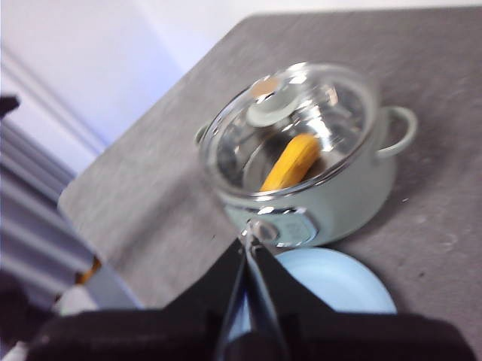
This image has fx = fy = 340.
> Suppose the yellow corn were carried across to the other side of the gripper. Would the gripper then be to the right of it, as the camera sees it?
Yes
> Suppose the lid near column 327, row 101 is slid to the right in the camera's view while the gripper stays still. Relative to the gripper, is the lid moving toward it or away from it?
Away from it
